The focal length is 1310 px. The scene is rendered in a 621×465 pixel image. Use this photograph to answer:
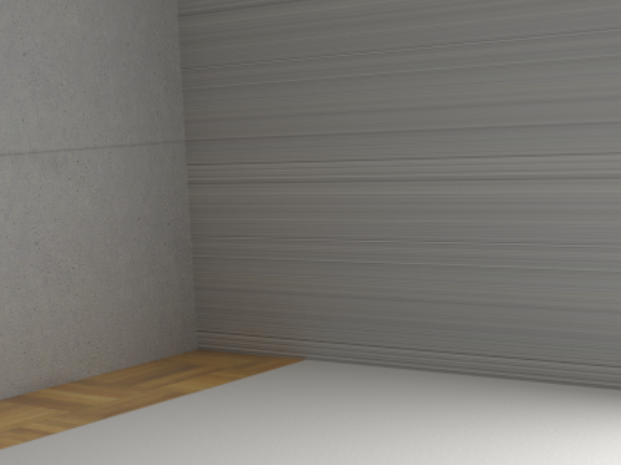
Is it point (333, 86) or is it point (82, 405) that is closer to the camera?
point (82, 405)

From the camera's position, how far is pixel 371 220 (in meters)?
6.08

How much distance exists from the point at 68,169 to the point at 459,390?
6.80ft

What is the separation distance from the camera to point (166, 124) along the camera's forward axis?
662 cm

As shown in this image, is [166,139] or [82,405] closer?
[82,405]

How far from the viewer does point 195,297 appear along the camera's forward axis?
6802 millimetres

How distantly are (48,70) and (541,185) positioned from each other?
2.30 meters

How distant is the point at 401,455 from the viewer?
4.57 meters

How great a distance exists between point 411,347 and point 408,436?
3.96 ft

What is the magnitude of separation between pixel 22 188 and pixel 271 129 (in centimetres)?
126

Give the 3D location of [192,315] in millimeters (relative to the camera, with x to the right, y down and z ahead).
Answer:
(-612, 428, 6799)

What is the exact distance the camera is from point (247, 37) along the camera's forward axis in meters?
6.40

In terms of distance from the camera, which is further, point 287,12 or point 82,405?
point 287,12

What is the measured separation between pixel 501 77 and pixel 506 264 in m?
0.80

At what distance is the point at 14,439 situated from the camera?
5063 mm

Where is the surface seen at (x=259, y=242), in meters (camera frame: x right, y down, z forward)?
(-0.25, 0.05, 6.50)

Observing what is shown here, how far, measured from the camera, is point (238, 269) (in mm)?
6600

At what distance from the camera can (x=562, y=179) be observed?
215 inches

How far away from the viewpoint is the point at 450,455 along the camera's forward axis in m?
4.55

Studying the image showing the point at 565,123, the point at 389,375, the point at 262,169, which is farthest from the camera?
the point at 262,169

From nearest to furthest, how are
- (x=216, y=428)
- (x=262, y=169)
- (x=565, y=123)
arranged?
(x=216, y=428) < (x=565, y=123) < (x=262, y=169)

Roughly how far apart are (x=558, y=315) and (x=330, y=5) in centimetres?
177

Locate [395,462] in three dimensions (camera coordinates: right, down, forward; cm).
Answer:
(28, 78, 448)
